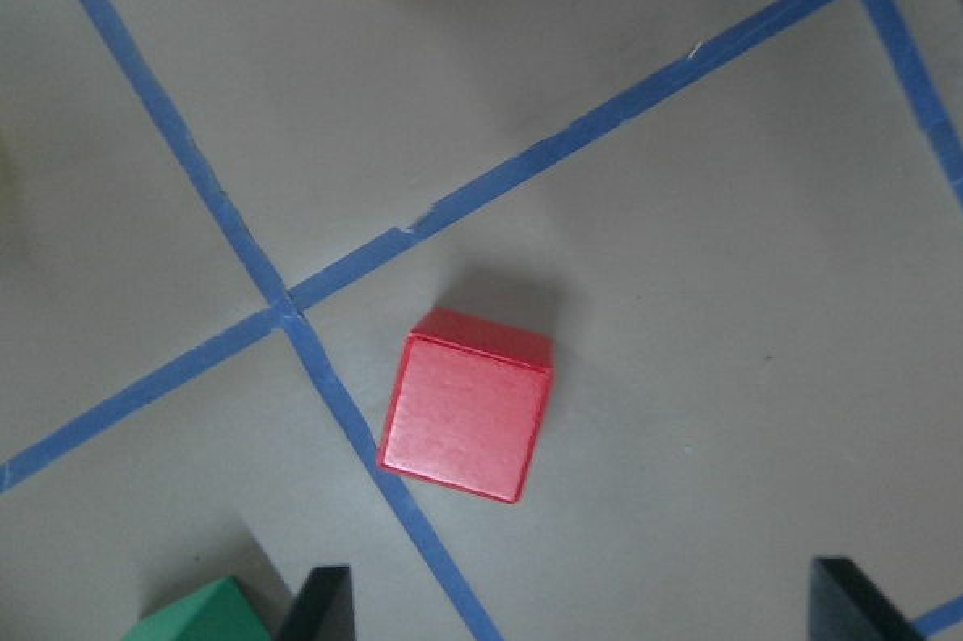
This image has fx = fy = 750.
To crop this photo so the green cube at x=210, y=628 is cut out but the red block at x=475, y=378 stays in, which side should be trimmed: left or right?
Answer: Left
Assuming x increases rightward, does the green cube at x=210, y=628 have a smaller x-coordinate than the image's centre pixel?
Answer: Yes
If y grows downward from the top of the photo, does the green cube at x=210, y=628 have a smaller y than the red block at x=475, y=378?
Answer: No
